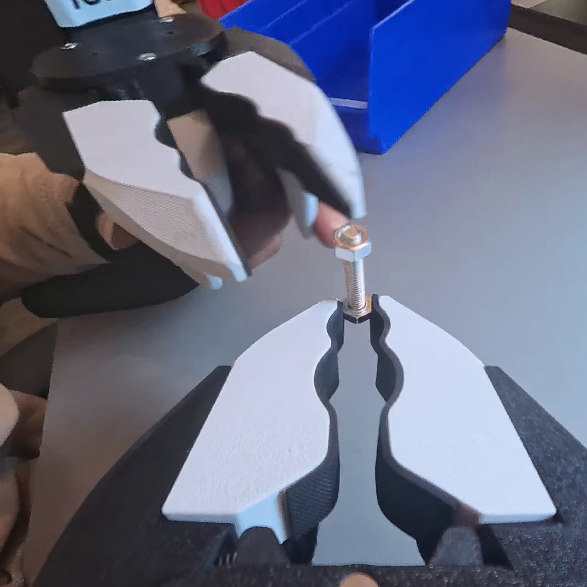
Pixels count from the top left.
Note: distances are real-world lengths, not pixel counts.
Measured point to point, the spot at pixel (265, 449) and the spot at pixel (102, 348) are 280mm apart.
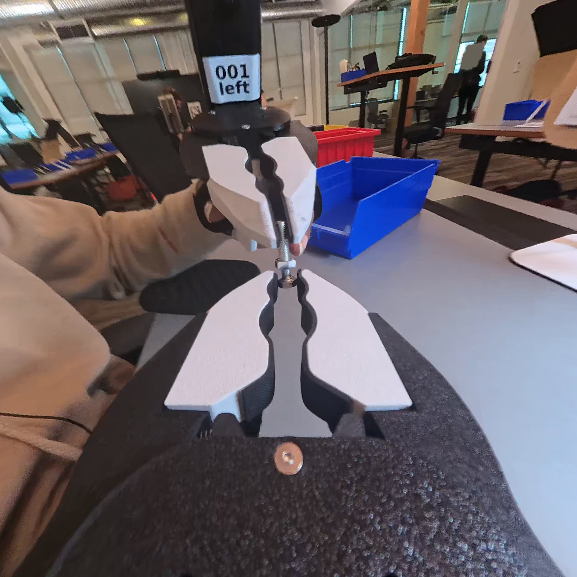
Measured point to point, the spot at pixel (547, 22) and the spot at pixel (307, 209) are 2224mm apart.
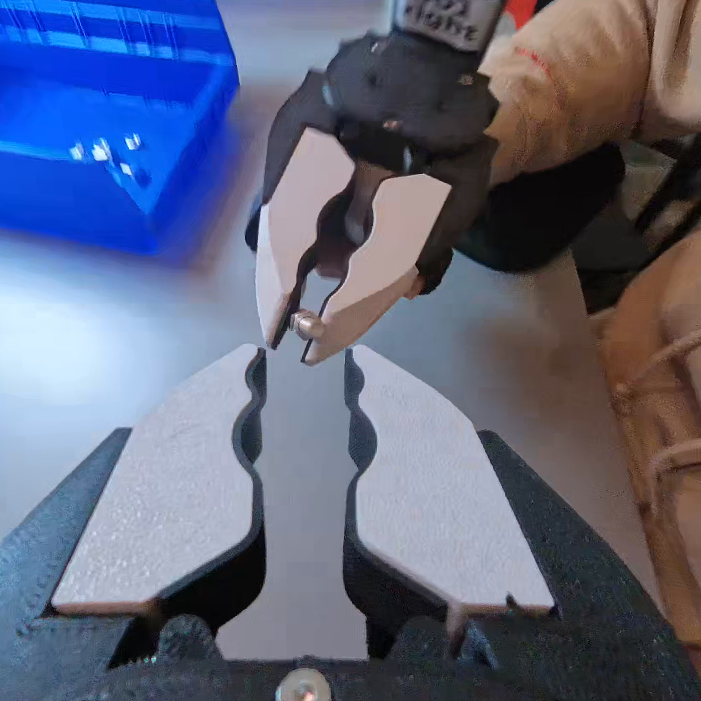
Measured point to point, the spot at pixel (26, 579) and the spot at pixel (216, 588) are 27mm apart.
